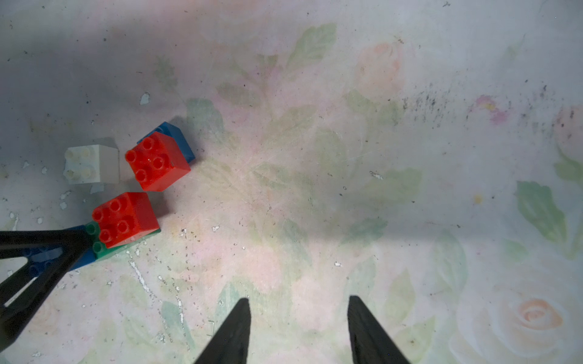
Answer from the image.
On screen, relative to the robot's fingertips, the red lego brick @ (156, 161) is higher.
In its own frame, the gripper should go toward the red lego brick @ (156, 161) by 10.4 centimetres left and 3.5 centimetres up.
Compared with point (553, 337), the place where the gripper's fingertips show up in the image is higher.
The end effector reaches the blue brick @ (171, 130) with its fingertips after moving 10.8 centimetres left, 4.9 centimetres up and 11.8 centimetres forward.
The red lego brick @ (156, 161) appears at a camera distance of 15.5 centimetres.
